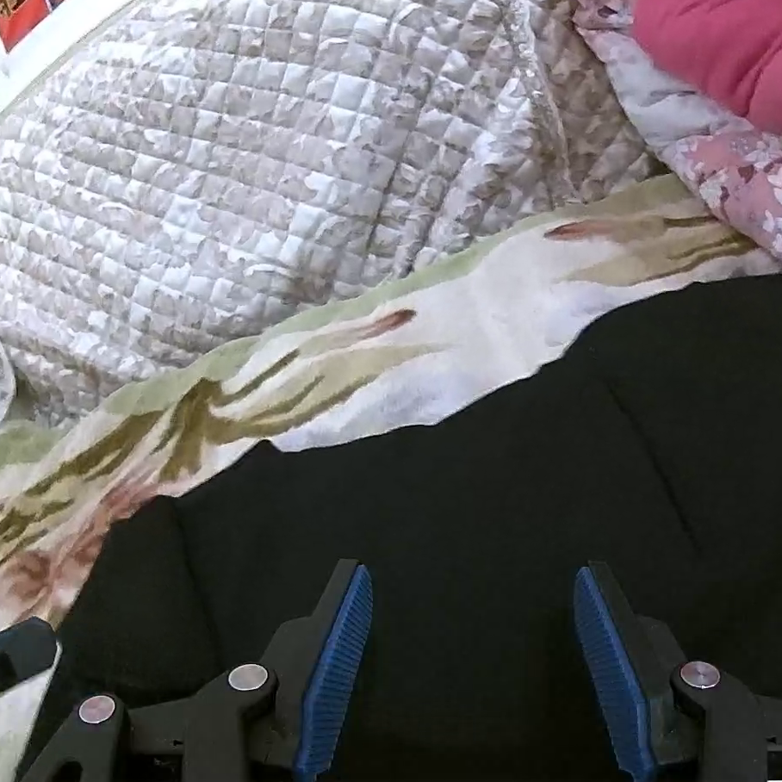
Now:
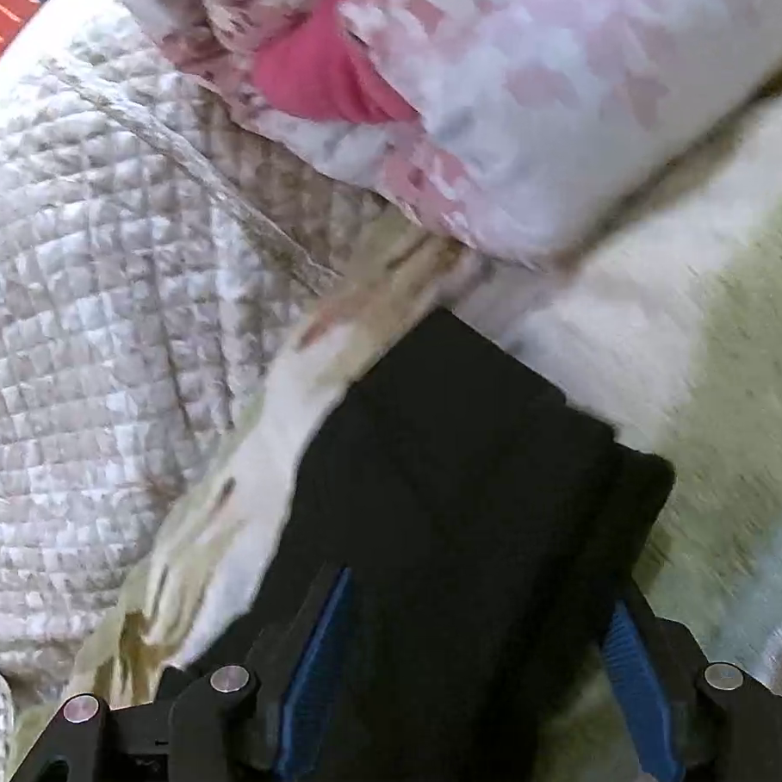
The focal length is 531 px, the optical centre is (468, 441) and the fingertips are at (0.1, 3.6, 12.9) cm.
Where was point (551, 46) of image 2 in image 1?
out of view
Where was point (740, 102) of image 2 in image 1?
out of view
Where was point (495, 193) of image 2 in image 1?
out of view
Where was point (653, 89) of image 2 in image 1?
out of view
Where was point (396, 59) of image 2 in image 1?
out of view
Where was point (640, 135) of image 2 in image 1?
out of view
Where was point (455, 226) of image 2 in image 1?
[770, 226]
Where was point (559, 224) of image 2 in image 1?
out of view
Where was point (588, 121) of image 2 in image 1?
out of view
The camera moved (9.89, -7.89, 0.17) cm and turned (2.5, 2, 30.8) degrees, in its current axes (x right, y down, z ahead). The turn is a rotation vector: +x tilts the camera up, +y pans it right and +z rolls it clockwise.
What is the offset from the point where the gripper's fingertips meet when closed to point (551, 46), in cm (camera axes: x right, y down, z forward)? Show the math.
Same point in image 1: out of view, so can't triangulate
Depth by eye ≈ 13.6 cm
Right of the camera ≈ 2.7 cm
Down from the camera ≈ -12.9 cm
Offset = (right, down, depth) − fingertips = (2.7, -12.9, 13.6) − (0.1, 3.6, 12.9) = (2.6, -16.5, 0.7) cm
If I closed now, would that point be between the fingertips? no
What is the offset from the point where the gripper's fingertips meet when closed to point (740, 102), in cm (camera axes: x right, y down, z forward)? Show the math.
Same point in image 1: out of view, so can't triangulate
Depth by eye ≈ 17.6 cm
Right of the camera ≈ 12.0 cm
Down from the camera ≈ -15.0 cm
Offset = (right, down, depth) − fingertips = (12.0, -15.0, 17.6) − (0.1, 3.6, 12.9) = (11.9, -18.6, 4.7) cm
If I closed now, would that point be between the fingertips? no
